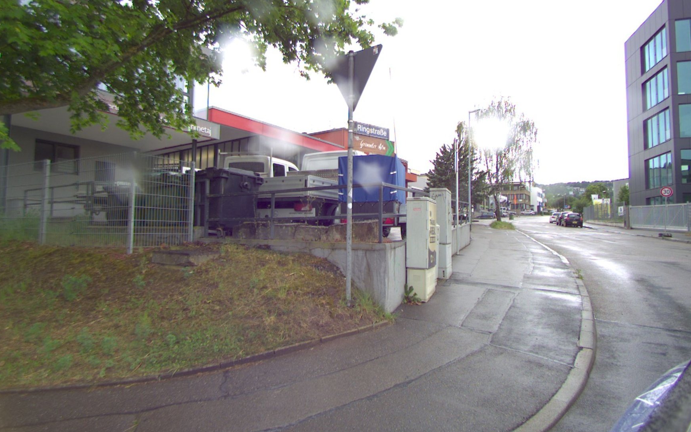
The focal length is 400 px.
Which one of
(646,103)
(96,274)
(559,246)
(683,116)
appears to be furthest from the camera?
(646,103)

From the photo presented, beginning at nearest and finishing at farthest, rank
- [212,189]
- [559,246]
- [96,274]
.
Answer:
1. [96,274]
2. [212,189]
3. [559,246]

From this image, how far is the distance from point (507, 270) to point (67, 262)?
8071 millimetres

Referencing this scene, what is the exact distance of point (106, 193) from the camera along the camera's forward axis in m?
6.13

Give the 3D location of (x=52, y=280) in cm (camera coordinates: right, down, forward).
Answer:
(-418, 88, 553)

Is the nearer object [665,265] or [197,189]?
[197,189]

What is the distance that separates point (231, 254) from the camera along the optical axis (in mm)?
5685

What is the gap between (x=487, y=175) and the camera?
4491 cm

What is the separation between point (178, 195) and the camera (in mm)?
6589

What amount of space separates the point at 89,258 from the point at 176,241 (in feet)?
4.32

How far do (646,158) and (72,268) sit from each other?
53.8 metres

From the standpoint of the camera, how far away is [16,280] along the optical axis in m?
5.64

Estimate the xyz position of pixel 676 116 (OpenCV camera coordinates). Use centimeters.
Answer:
(3117, -906, 3823)

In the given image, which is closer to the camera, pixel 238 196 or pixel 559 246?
pixel 238 196

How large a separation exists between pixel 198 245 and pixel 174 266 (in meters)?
0.93

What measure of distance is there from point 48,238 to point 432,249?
6790 mm

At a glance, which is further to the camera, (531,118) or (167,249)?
(531,118)

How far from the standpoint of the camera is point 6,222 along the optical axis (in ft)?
25.9

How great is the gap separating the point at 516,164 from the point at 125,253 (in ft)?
136

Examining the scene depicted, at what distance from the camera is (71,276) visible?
5573mm

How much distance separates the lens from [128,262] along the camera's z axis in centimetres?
563

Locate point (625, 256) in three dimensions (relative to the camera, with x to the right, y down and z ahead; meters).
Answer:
(9.15, 1.25, 13.37)

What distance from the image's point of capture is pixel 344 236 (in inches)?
199
